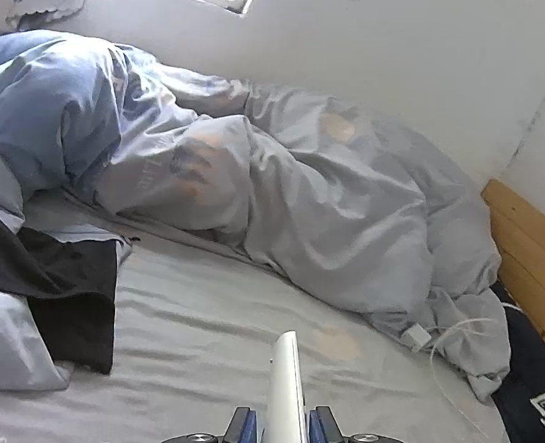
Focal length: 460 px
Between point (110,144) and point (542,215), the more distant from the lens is point (542,215).
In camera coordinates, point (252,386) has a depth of 0.609 m.
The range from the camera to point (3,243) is 0.523 m.
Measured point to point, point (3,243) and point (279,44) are 0.997 m apart.
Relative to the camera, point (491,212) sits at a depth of 1.493 m.
